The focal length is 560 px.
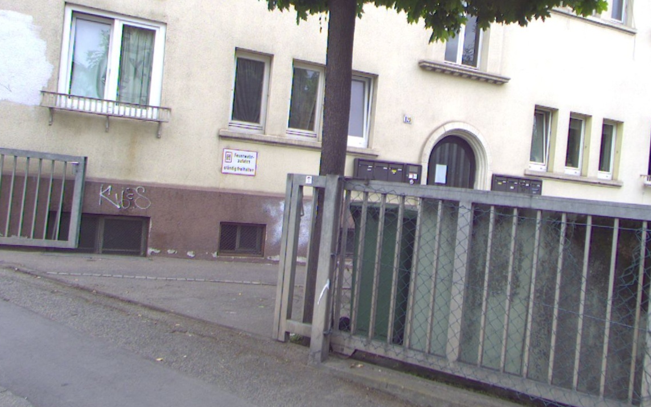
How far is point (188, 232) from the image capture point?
7831 millimetres

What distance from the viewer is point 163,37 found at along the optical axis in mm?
7668

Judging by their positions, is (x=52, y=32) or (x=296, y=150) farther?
(x=296, y=150)

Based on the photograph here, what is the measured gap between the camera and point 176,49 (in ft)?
25.3

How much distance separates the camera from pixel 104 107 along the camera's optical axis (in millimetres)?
7455

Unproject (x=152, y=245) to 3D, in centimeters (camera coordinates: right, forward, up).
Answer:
(-228, 768, -53)

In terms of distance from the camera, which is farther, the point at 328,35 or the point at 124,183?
the point at 124,183

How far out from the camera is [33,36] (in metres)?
7.11

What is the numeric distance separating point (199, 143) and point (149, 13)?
175cm

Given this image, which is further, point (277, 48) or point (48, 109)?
point (277, 48)

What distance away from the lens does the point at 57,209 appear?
23.8 ft

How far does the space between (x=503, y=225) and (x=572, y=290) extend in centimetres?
54

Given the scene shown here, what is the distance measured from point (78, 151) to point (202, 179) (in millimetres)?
1574

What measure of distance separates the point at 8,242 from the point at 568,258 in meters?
6.41

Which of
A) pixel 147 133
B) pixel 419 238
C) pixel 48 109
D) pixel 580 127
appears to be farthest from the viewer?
pixel 580 127

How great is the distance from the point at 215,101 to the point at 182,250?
79.4 inches

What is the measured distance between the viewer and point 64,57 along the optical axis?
728 cm

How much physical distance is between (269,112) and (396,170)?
218cm

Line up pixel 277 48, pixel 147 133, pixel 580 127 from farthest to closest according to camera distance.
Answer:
pixel 580 127, pixel 277 48, pixel 147 133

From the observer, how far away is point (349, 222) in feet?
12.6

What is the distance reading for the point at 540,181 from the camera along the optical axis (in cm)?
987

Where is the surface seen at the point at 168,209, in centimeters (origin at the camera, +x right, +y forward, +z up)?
(-209, 770, -8)

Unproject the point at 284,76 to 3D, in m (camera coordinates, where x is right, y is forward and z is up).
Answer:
(-0.59, 8.25, 1.79)
